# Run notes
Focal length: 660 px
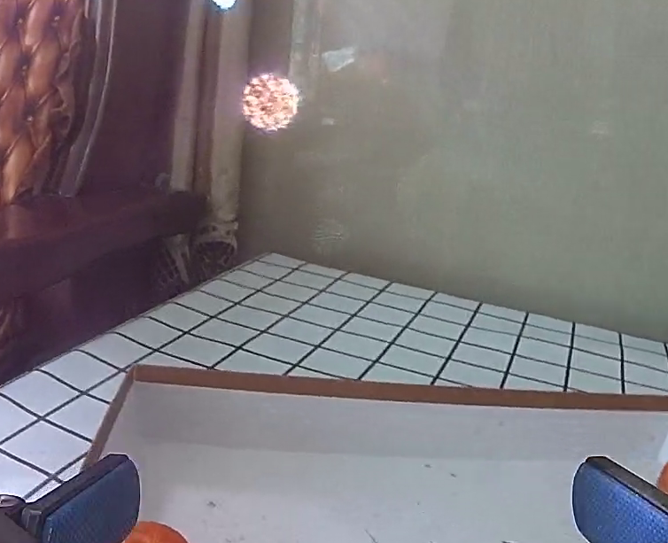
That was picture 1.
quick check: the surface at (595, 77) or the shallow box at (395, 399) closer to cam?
the shallow box at (395, 399)

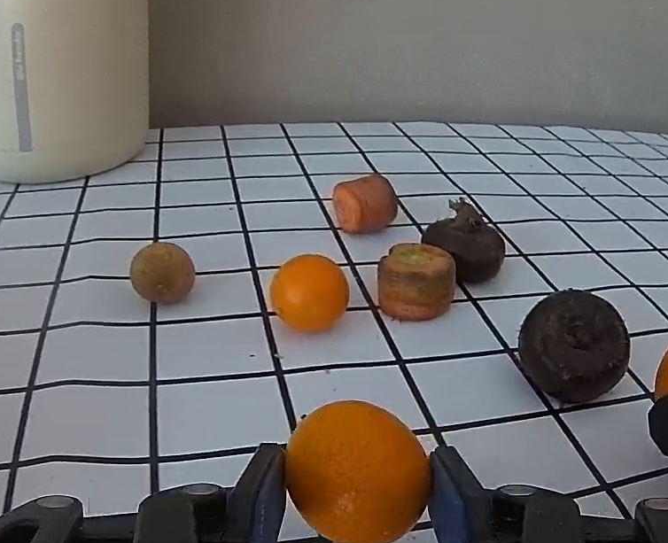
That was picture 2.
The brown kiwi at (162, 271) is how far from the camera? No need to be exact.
27cm

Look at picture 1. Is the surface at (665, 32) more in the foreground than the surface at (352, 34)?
yes

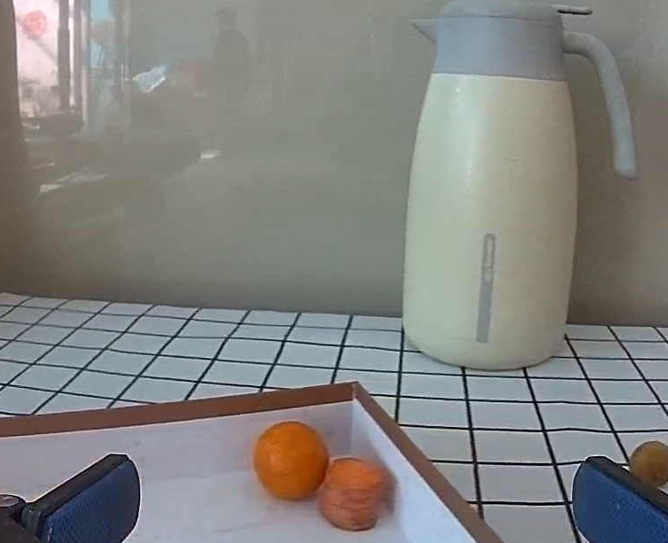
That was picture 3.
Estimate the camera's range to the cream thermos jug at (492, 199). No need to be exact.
45cm

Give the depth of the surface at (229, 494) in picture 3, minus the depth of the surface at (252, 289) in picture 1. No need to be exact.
-29cm

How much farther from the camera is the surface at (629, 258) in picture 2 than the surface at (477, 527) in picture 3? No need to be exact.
11cm

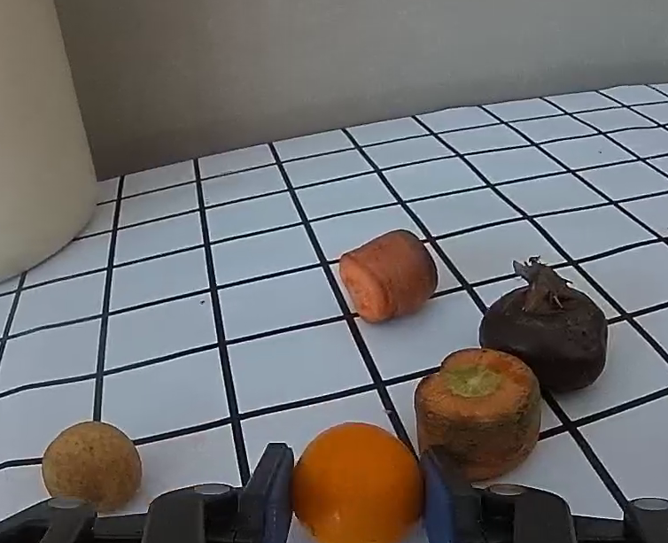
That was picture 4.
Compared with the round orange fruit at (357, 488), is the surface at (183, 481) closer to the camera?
no

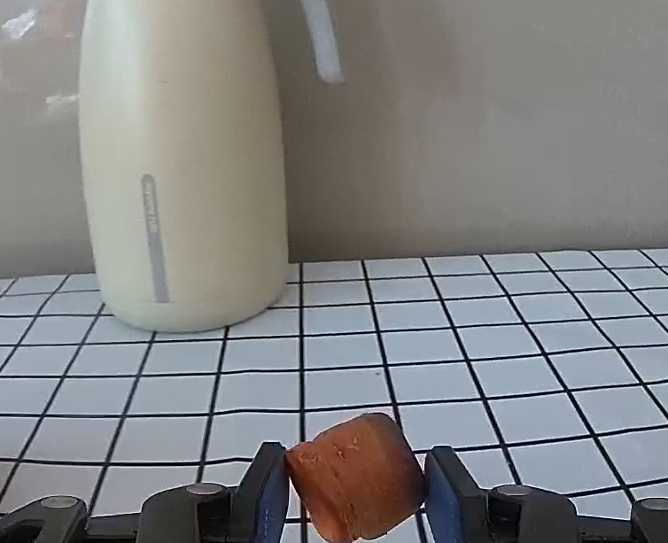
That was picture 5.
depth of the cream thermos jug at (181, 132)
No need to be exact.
37cm

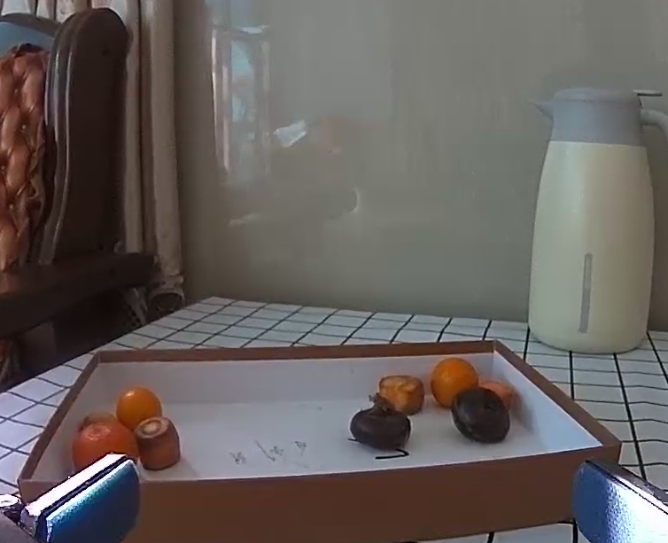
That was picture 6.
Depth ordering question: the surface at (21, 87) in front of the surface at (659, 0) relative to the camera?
no

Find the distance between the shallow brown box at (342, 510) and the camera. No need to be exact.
33cm

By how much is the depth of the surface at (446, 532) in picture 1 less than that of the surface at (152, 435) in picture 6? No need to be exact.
10cm

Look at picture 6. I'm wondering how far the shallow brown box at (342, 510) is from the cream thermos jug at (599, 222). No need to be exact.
43cm

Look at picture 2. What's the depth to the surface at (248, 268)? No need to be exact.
31cm

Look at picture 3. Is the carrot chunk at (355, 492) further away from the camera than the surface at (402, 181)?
no

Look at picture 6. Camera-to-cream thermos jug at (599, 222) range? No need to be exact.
62cm

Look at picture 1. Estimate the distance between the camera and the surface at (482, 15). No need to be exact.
62cm

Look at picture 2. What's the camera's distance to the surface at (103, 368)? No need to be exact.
24cm

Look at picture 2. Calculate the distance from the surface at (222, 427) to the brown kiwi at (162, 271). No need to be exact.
8cm

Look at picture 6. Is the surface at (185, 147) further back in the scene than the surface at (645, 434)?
yes

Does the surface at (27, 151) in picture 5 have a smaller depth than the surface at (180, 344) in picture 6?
yes

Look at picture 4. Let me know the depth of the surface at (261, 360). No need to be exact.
23cm

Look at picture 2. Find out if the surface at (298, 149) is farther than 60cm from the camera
no

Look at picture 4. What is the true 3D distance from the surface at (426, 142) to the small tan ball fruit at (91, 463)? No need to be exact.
28cm

